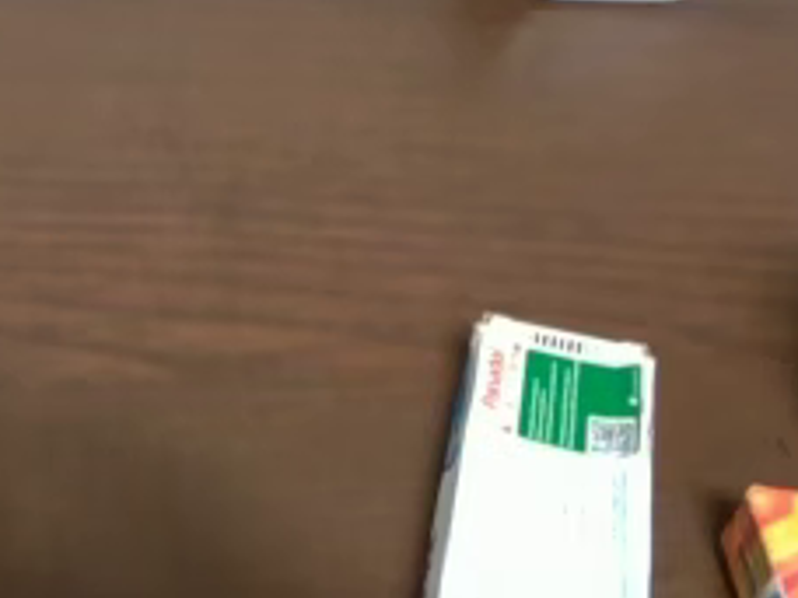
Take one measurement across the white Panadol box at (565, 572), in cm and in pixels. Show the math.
Physical size ≈ 5.2 cm
Endpoints: (432, 554), (644, 583)
Size in the image = √((644 − 432)² + (583 − 554)²) = 214 px
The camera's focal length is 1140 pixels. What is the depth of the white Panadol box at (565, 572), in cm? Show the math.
Depth = focal length × physical size ÷ size in the image = 1140 × 5.2 ÷ 214 = 27.7 cm
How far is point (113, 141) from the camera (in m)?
0.416
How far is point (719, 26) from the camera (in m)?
0.524
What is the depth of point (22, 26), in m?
0.463
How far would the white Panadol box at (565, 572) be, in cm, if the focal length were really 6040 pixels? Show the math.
Depth = focal length × physical size ÷ size in the image = 6040 × 5.2 ÷ 214 = 146.8 cm
